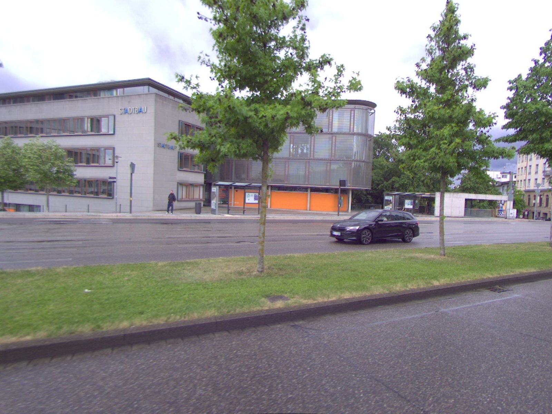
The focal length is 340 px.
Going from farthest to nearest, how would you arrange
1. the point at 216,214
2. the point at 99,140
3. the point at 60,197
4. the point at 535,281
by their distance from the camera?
the point at 60,197 → the point at 99,140 → the point at 216,214 → the point at 535,281

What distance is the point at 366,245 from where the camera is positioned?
13159 mm

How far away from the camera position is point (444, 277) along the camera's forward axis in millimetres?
6423

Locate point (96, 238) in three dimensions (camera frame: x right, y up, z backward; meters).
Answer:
(-6.75, -1.13, -13.11)

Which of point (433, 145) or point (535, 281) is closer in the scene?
point (535, 281)

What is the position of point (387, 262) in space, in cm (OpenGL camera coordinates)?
(266, -128, -797)

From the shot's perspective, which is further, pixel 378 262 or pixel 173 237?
pixel 173 237

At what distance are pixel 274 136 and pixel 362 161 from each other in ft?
125

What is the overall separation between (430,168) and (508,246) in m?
5.51

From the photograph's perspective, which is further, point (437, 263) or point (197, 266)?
point (437, 263)

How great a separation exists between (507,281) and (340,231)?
8.33 m

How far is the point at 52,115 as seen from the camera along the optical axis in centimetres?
3967

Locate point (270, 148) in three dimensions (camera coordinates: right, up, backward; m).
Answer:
(-0.12, 1.31, -7.86)

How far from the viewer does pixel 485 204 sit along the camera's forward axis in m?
57.9

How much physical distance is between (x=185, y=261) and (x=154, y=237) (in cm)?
618

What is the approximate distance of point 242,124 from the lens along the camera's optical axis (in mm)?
6553

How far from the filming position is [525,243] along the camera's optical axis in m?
13.0

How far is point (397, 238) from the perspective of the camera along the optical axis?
52.6ft

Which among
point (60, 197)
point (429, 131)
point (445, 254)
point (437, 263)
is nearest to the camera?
point (437, 263)

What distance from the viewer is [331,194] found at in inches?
1770

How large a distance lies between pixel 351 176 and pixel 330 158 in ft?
11.2

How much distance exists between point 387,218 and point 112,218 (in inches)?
667

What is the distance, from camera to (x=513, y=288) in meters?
6.36
